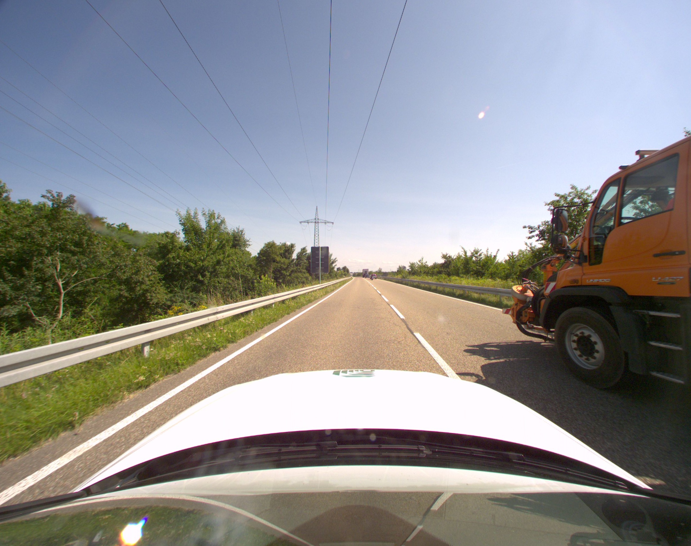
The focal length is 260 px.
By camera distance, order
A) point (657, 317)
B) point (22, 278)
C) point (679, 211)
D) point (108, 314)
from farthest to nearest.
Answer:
point (108, 314) → point (22, 278) → point (657, 317) → point (679, 211)

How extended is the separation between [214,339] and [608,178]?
6835 millimetres

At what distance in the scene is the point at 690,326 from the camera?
94.0 inches

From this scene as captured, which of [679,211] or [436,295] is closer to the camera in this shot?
[679,211]

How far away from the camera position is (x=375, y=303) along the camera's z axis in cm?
1350

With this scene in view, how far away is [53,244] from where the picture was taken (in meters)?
9.53

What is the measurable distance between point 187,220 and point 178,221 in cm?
60

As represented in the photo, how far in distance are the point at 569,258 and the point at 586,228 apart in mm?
482

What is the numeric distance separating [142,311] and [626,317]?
20.1 meters

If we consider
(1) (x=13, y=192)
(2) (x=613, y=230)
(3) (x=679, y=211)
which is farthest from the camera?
(1) (x=13, y=192)

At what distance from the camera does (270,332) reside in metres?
6.87

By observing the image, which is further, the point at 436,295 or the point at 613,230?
the point at 436,295

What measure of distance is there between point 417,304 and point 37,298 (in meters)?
15.0

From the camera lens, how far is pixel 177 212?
15.8 meters

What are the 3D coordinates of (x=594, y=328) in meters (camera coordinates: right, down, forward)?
(3.11, 0.72, 3.29)

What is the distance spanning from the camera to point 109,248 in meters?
13.1

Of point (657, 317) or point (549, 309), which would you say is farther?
point (549, 309)

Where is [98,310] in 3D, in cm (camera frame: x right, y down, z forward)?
(-1596, 243, 1640)

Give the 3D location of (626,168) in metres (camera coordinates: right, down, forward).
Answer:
(3.35, -1.24, 3.13)

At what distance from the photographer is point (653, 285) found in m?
2.72

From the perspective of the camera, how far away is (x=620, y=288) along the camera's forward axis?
9.98ft

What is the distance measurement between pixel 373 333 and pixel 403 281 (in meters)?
32.7

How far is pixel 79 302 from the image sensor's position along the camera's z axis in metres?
12.4
